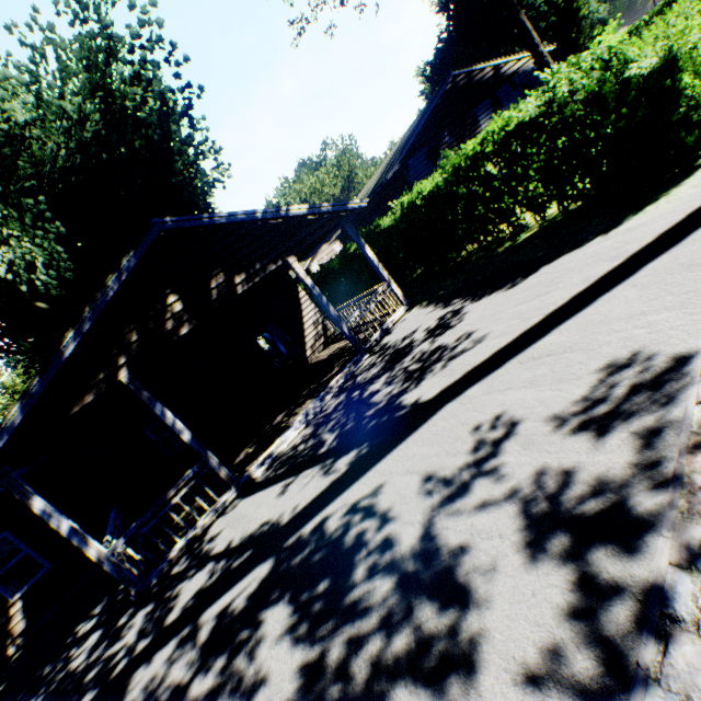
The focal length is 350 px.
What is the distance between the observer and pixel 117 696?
4898mm

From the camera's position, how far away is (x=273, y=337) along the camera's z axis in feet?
67.4

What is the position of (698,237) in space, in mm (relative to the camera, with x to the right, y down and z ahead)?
(4740, -1545, 4777)

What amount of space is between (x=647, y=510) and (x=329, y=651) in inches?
118

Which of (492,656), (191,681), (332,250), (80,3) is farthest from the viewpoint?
(332,250)

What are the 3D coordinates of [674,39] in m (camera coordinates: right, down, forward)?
(5.52, -5.29, 5.97)

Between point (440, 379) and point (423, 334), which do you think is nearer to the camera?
point (440, 379)

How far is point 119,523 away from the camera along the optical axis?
9438 millimetres

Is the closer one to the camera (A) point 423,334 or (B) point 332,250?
(A) point 423,334

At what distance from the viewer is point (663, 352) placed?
3607mm

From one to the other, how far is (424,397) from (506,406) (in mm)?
1790

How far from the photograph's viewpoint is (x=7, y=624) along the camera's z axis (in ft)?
30.5

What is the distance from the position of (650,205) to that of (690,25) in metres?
4.01

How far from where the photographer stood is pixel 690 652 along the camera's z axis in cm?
188

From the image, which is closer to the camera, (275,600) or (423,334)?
(275,600)

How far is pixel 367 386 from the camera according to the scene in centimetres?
845

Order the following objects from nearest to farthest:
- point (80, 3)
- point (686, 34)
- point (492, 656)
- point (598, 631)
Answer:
point (598, 631)
point (492, 656)
point (686, 34)
point (80, 3)

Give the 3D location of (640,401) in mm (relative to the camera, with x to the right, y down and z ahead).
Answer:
(2743, 482, 3318)

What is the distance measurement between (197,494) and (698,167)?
13.5 m

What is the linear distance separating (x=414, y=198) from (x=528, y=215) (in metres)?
3.81

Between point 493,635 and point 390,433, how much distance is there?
343 cm

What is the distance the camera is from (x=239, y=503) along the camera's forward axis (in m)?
7.71

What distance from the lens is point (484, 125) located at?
20.2m
